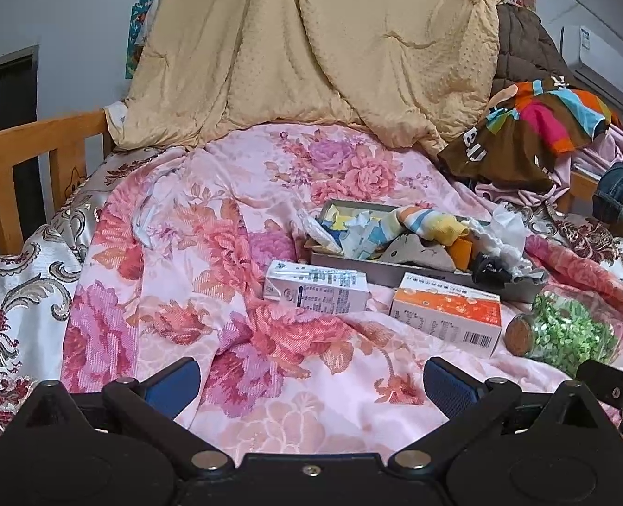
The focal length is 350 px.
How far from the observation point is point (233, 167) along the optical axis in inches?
29.42

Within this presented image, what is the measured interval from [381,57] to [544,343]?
3.579ft

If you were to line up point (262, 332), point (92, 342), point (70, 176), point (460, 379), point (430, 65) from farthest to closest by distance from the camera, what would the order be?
1. point (430, 65)
2. point (70, 176)
3. point (262, 332)
4. point (92, 342)
5. point (460, 379)

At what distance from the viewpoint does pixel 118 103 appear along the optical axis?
0.73m

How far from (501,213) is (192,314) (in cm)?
41.1

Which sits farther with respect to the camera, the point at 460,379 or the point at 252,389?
the point at 252,389

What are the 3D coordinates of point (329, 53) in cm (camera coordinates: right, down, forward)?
(5.9, -65.4, 100.0)

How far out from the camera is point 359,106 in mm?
938

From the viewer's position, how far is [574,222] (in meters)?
0.60

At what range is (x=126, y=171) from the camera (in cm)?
60.8

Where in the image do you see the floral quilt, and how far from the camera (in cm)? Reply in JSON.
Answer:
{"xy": [262, 217], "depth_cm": 57.7}

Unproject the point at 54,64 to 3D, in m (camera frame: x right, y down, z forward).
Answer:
(-1.112, -0.852, 1.033)

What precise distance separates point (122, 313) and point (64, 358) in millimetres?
65

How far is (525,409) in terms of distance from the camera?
0.08 metres

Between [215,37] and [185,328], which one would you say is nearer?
[185,328]

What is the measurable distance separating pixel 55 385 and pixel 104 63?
1534 mm

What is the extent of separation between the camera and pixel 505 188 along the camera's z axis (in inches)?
29.65

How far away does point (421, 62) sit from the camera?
1046mm
